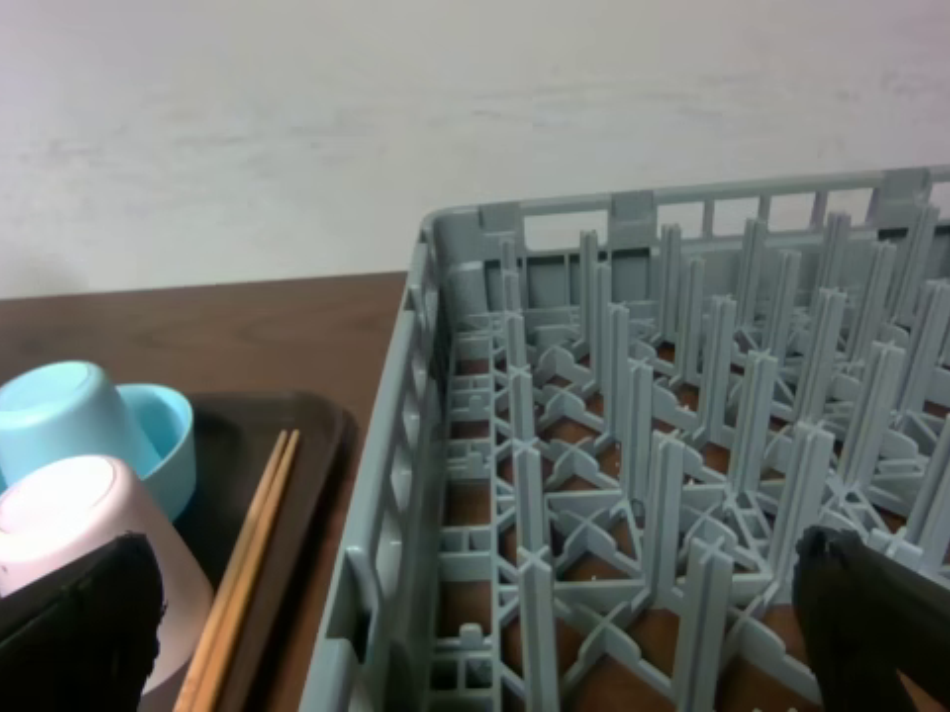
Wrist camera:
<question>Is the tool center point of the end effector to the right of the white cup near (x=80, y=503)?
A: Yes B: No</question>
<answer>A</answer>
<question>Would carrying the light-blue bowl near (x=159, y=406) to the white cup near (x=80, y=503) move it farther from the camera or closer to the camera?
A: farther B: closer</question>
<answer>B</answer>
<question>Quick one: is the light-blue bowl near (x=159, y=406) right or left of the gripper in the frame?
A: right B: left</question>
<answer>B</answer>
